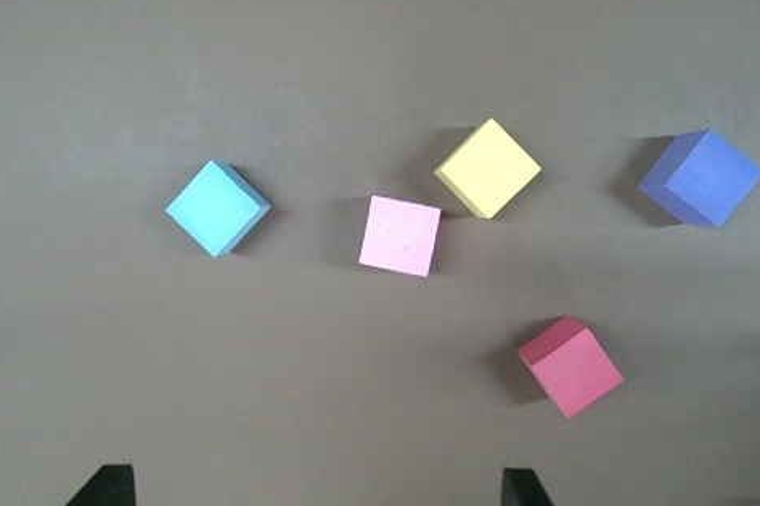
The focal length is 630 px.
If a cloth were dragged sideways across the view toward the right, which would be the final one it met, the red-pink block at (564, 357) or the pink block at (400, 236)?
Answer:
the red-pink block
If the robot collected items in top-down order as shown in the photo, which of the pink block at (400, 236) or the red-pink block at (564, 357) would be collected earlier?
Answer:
the pink block
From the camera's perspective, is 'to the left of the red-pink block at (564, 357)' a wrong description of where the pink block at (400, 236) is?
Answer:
no
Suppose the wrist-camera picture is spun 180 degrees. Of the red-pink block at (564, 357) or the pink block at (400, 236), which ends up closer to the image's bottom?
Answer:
the pink block
